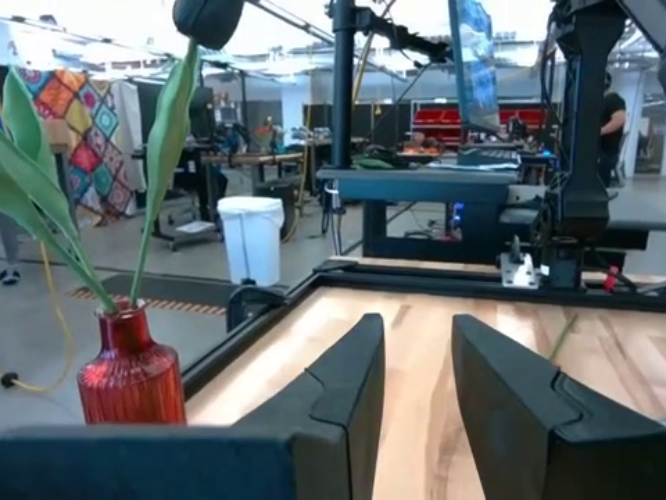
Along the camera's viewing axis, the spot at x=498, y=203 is 0.931 m out.
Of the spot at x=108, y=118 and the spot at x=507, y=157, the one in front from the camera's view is the spot at x=507, y=157.
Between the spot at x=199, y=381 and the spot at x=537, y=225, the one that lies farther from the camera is the spot at x=537, y=225.
